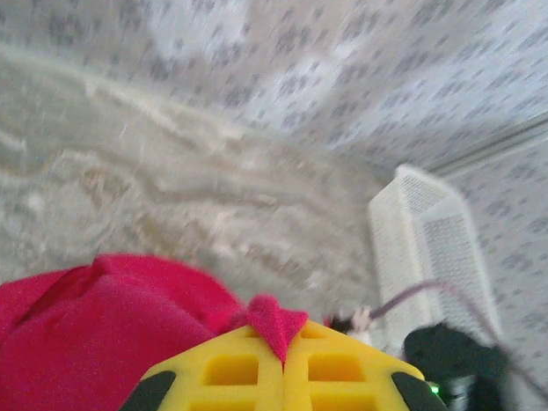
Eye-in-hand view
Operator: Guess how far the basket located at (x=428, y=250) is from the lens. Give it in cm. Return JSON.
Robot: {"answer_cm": 77.7}
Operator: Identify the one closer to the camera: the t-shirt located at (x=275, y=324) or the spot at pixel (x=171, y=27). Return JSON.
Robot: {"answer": "t-shirt located at (x=275, y=324)"}
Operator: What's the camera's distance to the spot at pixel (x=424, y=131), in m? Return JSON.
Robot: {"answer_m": 0.681}
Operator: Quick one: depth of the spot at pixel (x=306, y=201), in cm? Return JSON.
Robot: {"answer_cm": 59.6}
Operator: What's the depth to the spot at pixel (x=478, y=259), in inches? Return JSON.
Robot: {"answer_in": 27.8}
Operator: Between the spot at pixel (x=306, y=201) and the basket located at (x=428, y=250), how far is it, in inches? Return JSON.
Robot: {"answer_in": 14.3}
